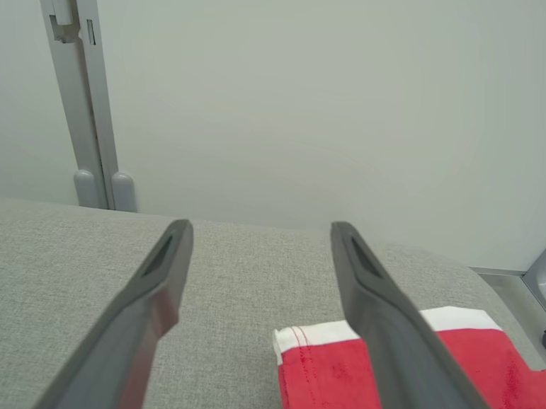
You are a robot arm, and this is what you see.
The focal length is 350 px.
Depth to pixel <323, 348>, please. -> 8.3 in
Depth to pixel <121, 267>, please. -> 12.0 in
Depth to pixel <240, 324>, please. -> 11.0 in
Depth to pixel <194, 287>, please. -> 11.8 in
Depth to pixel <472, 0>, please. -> 19.9 in
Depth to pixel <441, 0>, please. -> 19.8 in
